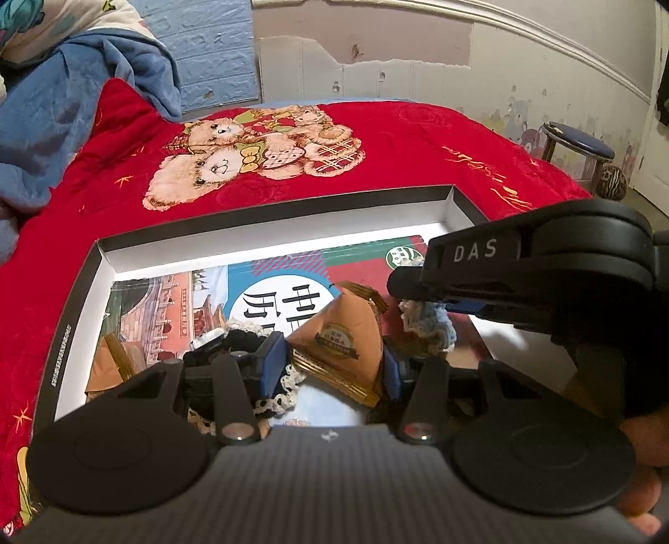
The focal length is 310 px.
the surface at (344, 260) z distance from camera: 9.4 in
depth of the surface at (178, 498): 1.5 in
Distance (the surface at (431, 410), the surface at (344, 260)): 6.9 in
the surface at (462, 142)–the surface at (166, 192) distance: 17.5 in
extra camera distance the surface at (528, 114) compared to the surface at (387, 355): 36.4 in
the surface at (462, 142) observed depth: 17.6 in
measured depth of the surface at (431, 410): 2.7 in
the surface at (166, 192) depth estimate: 13.5 in
